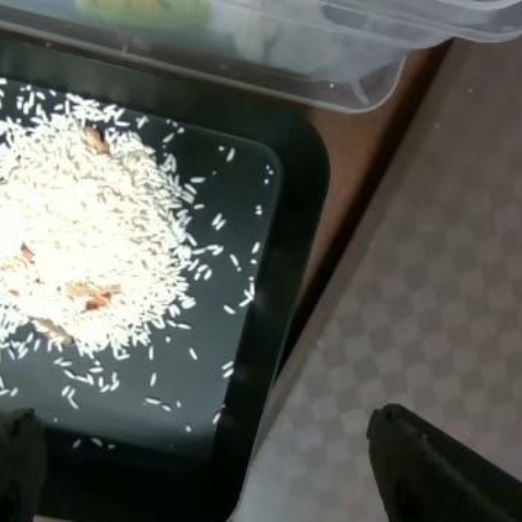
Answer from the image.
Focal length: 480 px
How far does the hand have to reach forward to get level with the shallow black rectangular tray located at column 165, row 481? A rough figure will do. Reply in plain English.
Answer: 10 cm from the fingertips.
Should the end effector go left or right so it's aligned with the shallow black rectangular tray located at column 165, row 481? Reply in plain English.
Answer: Pretty sure it's left.
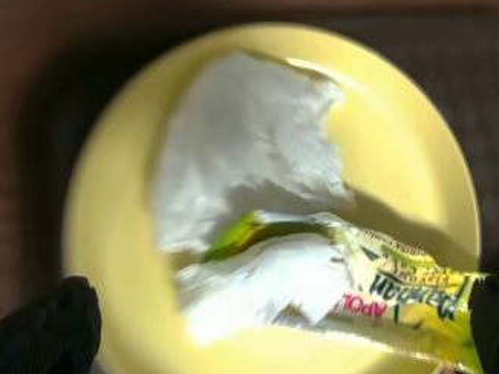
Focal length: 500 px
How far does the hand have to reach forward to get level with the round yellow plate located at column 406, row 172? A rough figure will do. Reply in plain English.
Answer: 15 cm from the fingertips.
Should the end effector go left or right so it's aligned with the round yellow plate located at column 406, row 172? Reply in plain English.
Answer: Pretty sure it's right.
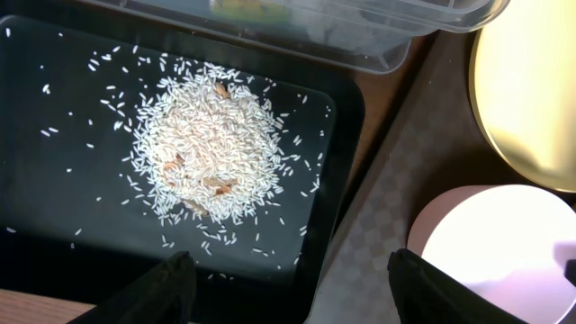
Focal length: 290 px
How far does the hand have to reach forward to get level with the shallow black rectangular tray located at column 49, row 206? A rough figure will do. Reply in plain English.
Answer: 11 cm from the fingertips.
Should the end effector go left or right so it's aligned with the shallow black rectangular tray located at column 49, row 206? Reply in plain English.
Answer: Pretty sure it's left.
